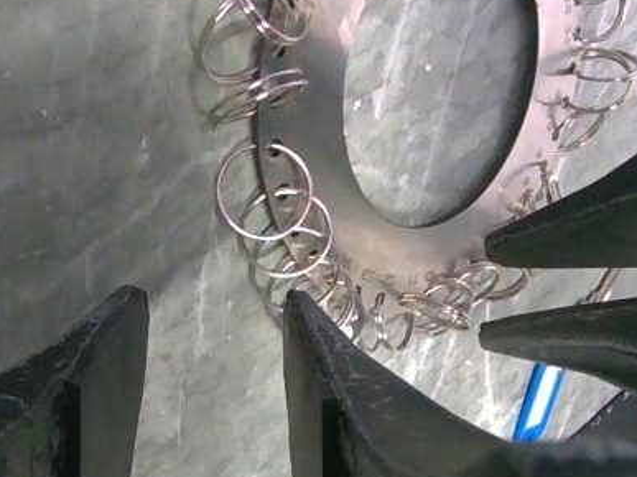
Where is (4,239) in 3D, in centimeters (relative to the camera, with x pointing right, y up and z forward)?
(-6.0, 0.0, 13.1)

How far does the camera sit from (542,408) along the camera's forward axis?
322mm

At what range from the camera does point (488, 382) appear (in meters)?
0.286

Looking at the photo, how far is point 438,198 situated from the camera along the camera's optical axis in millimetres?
225

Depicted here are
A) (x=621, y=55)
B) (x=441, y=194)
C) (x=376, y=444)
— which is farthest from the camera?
(x=621, y=55)

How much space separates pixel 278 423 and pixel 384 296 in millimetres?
49

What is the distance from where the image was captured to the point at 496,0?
0.215 metres

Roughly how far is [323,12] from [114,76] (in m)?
0.057

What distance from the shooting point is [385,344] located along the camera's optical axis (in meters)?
0.229

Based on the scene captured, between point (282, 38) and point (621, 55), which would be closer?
point (282, 38)

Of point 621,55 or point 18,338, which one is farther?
point 621,55

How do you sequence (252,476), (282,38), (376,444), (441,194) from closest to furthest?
(376,444) < (282,38) < (252,476) < (441,194)

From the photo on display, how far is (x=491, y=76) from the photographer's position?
225mm

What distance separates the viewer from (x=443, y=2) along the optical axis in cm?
19.9

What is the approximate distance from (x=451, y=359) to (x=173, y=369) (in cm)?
12.2

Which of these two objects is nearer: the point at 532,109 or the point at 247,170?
the point at 247,170

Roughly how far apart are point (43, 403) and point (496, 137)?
0.611 feet

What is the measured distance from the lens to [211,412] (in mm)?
185

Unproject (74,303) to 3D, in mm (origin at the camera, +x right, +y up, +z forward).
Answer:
(-52, -14, 146)

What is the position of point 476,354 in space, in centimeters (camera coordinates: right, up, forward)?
(5.8, -4.3, 27.3)

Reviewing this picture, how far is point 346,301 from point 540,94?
10.3cm

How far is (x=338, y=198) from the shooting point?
0.193 metres

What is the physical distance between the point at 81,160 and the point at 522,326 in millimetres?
114
